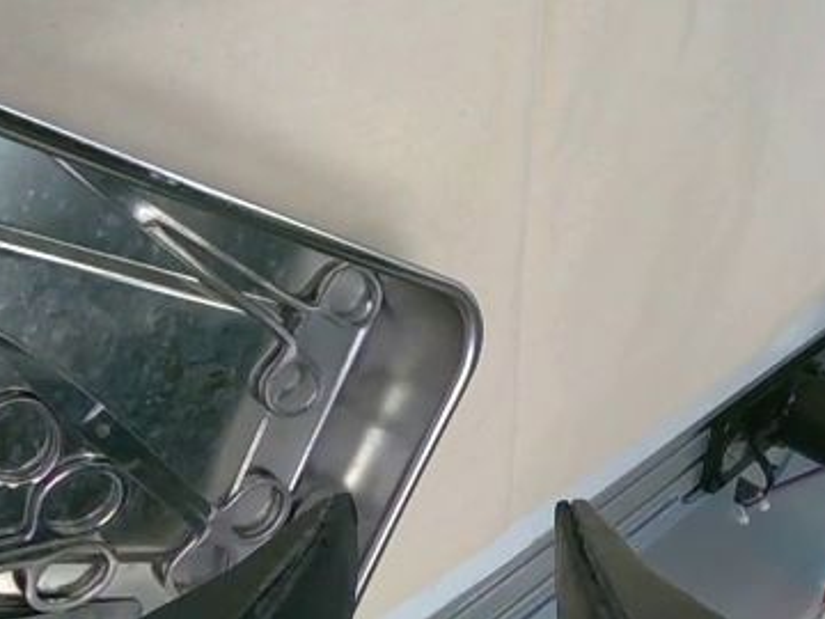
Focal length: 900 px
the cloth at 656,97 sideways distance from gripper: right 70mm
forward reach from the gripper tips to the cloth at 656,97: 258mm
